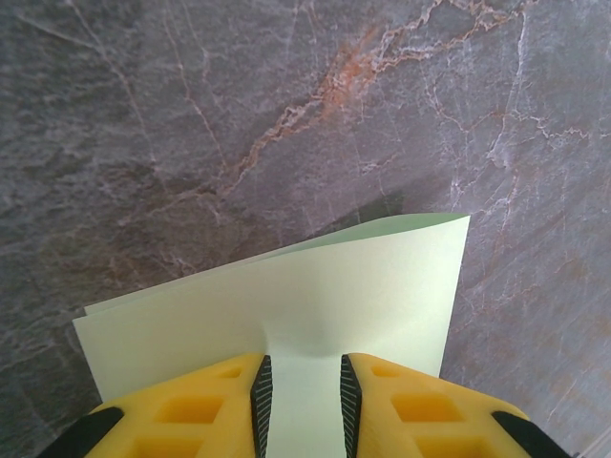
Question: Distance of the spot at pixel <165, 253> from the lens in cm?
Answer: 7.1 cm

Question: Which has the larger distance to the camera, the spot at pixel <128, 251> or the spot at pixel <284, 303>?
Answer: the spot at pixel <284, 303>

Question: What depth does the camera see the spot at pixel <273, 371> at in cm?
Answer: 9.6 cm

Question: depth from camera for the spot at pixel <454, 211>
Measure in cm.
Answer: 11.7 cm

Question: Depth-wise, the spot at pixel <565, 394> or the spot at pixel <108, 158>: which comes first?
Answer: the spot at pixel <108, 158>

Question: Let me check the distance from the spot at pixel <454, 211> to the spot at pixel <165, 253>. Measure in cm.
Answer: 8.7 cm

